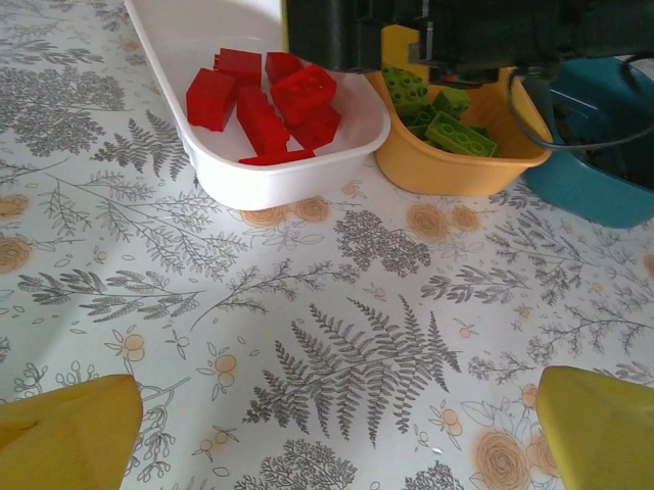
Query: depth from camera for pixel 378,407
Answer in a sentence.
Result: The distance between the lens and pixel 378,407 is 263 mm.
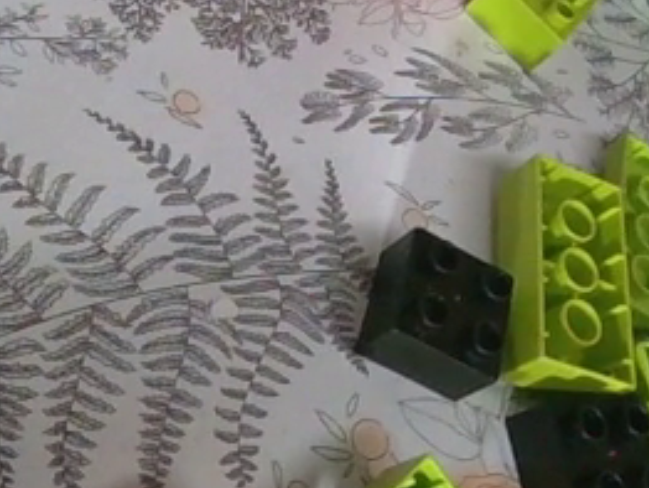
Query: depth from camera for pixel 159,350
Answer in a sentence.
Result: The distance between the lens and pixel 159,350 is 227 mm.
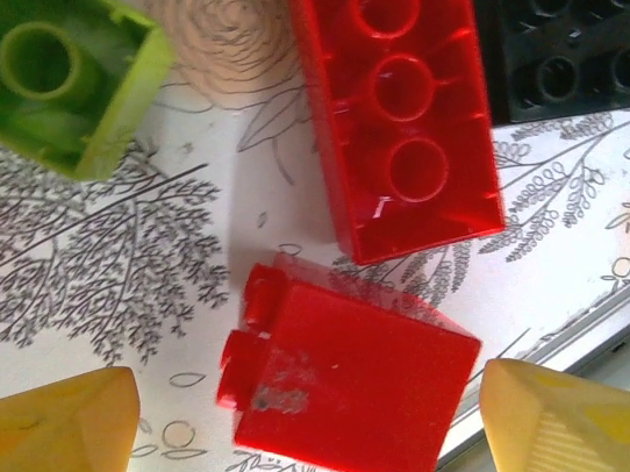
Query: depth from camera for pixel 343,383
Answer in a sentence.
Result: The distance between the lens and pixel 343,383 is 84 mm.
